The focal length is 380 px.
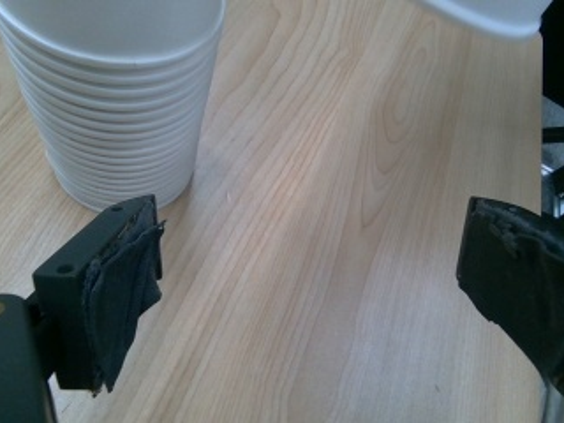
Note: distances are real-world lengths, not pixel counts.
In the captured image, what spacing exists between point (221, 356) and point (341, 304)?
0.069 meters

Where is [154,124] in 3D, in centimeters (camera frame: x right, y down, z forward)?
(-4.6, -3.2, 13.8)

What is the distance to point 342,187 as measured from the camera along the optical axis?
24.1 cm

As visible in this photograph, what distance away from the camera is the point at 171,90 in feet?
0.420

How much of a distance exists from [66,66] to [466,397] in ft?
0.764

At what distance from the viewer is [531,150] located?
0.320m

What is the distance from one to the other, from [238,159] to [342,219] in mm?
71

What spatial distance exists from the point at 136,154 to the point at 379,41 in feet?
0.835

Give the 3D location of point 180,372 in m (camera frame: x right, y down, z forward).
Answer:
(-0.045, 0.071, 0.167)

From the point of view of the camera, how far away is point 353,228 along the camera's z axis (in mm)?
230

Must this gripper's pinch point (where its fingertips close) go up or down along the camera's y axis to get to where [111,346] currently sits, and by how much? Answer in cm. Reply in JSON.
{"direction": "down", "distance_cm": 1.7}

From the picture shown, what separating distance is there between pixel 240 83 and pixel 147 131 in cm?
13.0

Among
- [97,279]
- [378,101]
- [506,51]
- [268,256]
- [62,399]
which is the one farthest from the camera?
[506,51]

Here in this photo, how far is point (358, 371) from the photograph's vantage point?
19.2 centimetres

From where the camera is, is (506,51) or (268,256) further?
(506,51)

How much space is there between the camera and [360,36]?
319 mm

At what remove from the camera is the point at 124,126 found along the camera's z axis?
0.434 feet

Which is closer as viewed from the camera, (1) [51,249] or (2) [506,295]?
(2) [506,295]

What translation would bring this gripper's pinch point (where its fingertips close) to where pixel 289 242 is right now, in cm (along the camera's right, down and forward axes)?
(-0.2, 1.0, 9.9)

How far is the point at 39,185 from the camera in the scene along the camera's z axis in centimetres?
18.5

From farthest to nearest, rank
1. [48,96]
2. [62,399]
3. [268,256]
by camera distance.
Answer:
[268,256]
[62,399]
[48,96]

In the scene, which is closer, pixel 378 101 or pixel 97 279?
pixel 97 279

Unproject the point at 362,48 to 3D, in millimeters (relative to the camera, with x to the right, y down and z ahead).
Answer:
(65, -133, 312)

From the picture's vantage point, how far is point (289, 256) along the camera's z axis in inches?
8.21

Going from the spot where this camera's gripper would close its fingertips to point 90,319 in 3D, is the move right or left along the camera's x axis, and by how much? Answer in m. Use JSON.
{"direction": "left", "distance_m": 0.038}

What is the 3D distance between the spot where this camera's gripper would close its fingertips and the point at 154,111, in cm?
6.9

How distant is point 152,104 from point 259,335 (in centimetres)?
11.6
